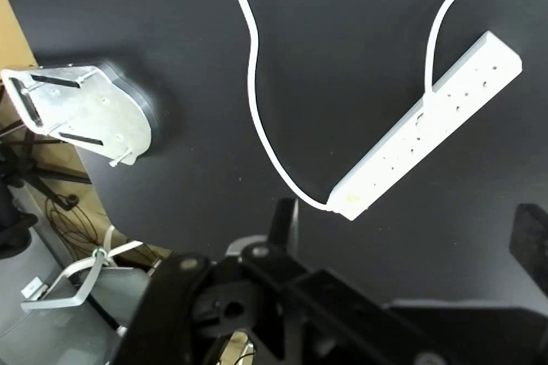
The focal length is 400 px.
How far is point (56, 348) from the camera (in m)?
1.772
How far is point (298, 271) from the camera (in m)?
0.104
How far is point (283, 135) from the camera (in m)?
0.607
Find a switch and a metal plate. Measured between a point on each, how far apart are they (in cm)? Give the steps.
Switch: at (353, 198), depth ≈ 59.3 cm
Metal plate: at (95, 114), depth ≈ 67.2 cm
Offset in the image plane ≈ 44.9 cm
Depth offset = 67.2 - 59.3 = 7.9 cm
Distance = √(offset in the image plane² + depth offset²) = √(44.9² + 7.9²) = 45.6 cm
